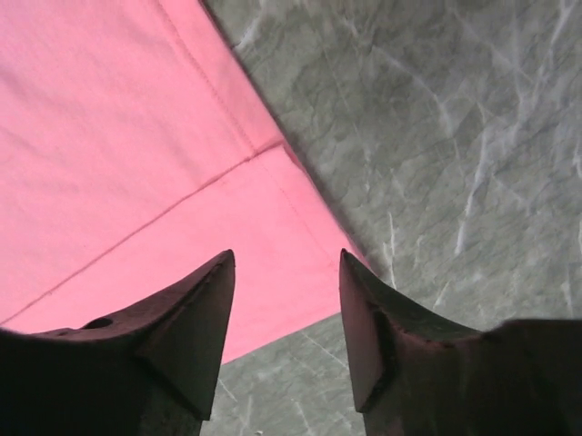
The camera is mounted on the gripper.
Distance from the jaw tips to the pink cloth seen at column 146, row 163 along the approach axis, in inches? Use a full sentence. In the gripper's forward direction, the gap from the tips to the pink cloth seen at column 146, row 163 measures 2.8 in.
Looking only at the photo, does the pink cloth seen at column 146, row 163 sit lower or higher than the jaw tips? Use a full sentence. In the photo, the pink cloth seen at column 146, row 163 appears higher than the jaw tips.
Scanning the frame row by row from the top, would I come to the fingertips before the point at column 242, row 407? Yes.
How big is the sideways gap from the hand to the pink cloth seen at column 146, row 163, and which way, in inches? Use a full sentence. Laterally, the pink cloth seen at column 146, row 163 lies away from the gripper tips by 3.2 in left.
